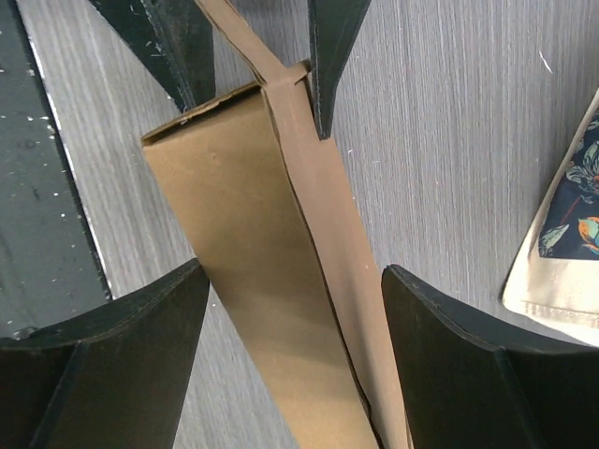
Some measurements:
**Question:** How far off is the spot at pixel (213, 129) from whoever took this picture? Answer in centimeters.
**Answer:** Roughly 10.5 cm.

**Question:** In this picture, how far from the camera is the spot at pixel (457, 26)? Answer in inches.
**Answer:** About 10.7 in.

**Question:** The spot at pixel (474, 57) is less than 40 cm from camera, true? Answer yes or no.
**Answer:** Yes.

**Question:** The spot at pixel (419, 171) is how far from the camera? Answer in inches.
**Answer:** I'd estimate 11.4 in.

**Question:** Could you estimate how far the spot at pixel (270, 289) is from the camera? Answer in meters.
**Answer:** Somewhere near 0.130 m.

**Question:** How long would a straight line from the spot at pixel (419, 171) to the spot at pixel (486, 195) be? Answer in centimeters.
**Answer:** About 7.8 cm, straight-line.

